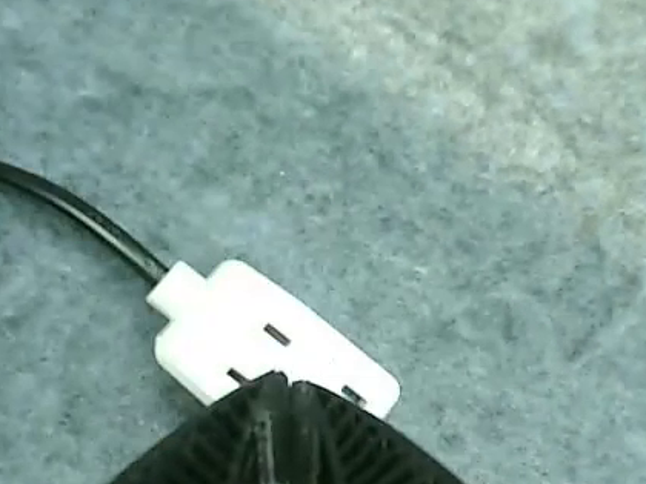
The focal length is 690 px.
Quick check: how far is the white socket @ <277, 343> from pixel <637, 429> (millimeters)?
95 millimetres.
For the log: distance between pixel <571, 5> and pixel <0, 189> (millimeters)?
129 millimetres.
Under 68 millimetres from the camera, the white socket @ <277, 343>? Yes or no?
No.
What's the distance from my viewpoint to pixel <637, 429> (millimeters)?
170 millimetres.
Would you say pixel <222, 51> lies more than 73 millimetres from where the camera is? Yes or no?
Yes.
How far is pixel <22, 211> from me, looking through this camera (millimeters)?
159 millimetres.
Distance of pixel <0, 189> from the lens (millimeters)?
158 millimetres.
